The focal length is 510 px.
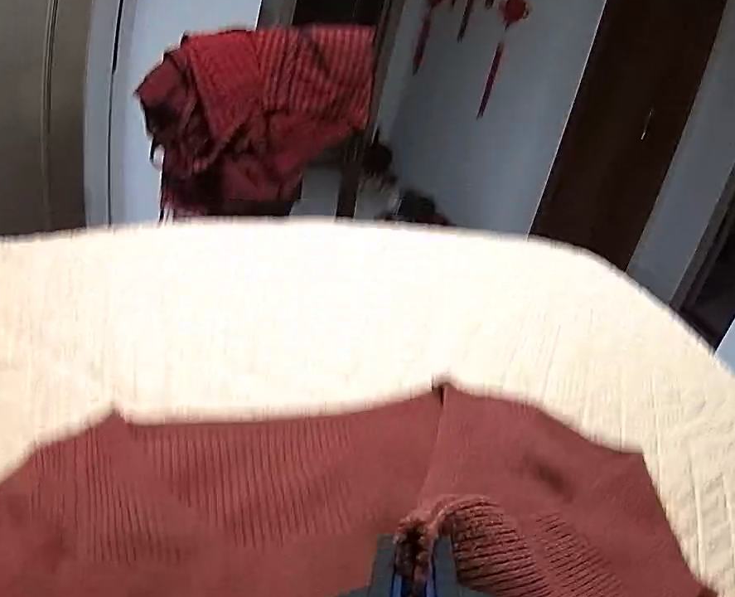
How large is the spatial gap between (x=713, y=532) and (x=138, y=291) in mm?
443

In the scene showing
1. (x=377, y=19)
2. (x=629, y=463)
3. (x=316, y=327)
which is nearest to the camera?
(x=629, y=463)

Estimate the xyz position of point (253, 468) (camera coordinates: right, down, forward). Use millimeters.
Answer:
(-57, 80, 234)

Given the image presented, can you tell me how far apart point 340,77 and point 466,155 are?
5.973ft

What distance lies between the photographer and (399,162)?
3.286 m

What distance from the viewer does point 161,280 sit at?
385 mm

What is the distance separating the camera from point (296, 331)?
13.94 inches

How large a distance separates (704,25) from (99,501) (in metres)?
3.240

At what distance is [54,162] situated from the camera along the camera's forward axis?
2.643ft

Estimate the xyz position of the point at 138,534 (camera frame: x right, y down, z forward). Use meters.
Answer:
(-0.099, 0.093, 0.183)

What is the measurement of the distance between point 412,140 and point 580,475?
3.094 meters

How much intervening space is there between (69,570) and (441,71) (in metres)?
3.077

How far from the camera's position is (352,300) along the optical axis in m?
0.404

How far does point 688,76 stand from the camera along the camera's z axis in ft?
7.542

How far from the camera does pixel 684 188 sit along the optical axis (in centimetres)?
248.3

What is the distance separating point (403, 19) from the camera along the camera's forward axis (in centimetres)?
308.3

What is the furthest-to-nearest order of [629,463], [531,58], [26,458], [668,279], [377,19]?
1. [377,19]
2. [668,279]
3. [531,58]
4. [629,463]
5. [26,458]

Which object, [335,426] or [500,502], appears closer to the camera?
[500,502]

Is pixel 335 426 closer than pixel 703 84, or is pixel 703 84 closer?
pixel 335 426

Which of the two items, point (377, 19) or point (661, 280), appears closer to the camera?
point (661, 280)

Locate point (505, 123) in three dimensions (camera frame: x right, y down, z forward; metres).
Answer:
(0.658, -0.901, 2.401)

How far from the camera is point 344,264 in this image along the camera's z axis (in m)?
0.457

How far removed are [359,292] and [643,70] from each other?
8.864ft
